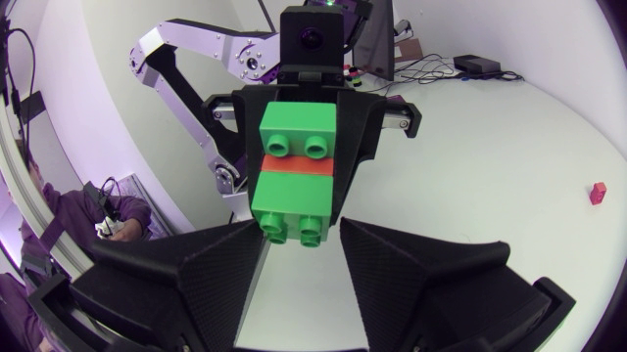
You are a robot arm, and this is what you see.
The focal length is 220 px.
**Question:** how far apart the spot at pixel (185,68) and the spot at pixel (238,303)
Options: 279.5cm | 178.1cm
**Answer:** 178.1cm

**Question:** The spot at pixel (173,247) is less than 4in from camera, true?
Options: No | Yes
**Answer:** Yes

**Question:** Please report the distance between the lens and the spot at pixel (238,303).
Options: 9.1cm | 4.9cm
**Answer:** 9.1cm

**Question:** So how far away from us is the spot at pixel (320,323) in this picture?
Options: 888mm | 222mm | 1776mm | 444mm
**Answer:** 222mm

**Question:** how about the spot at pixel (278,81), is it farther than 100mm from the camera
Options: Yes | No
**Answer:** Yes

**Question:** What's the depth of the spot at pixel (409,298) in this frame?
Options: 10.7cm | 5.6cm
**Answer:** 5.6cm

